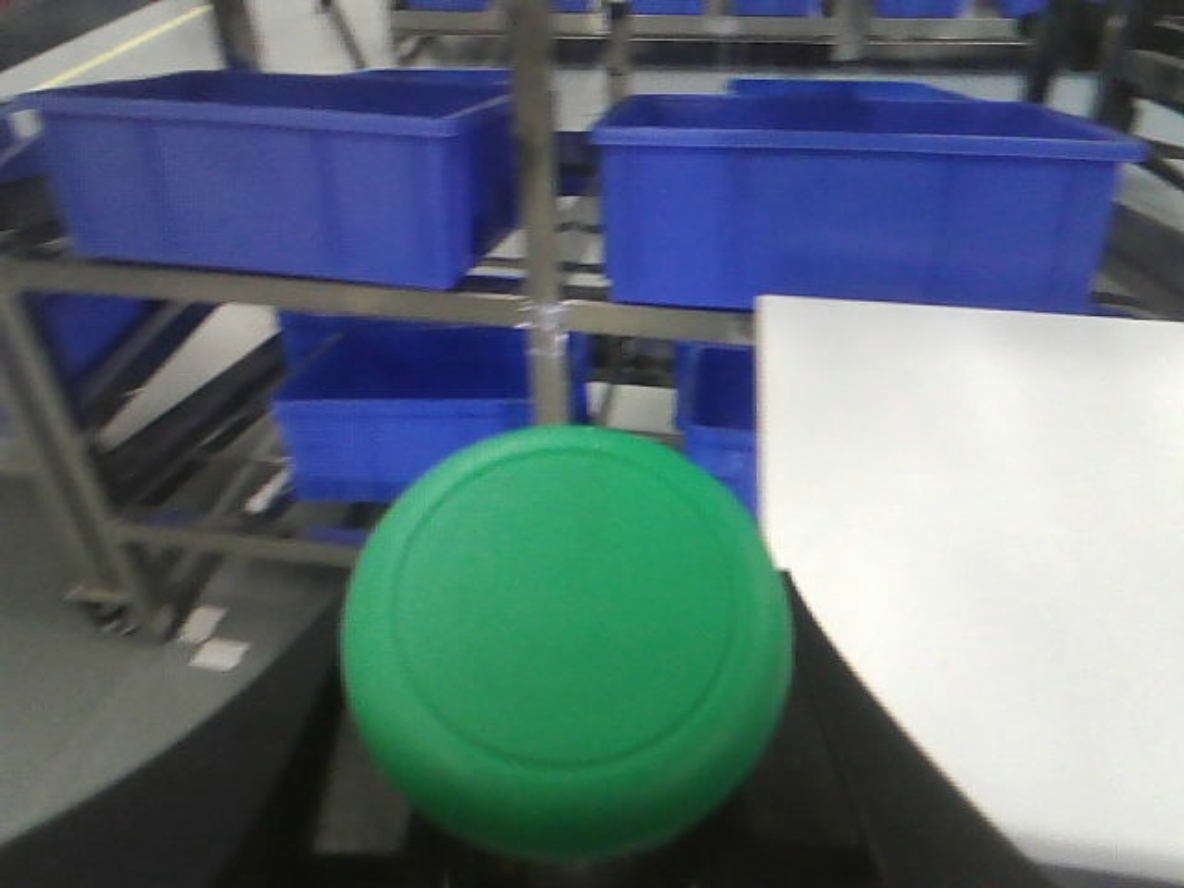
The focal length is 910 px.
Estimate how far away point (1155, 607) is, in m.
0.516
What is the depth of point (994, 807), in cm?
40.8
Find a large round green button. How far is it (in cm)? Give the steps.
Location: (565, 642)
Edge pixels: (366, 736), (764, 551)
Size in pixels = sqrt((764 - 366)^2 + (736 - 551)^2) = 439 px
Actual size: about 3.8 cm
Depth = focal length * actual size / size in pixels = 910 * 3.8 / 439 = 7.9 cm
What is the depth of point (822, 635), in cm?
10.4
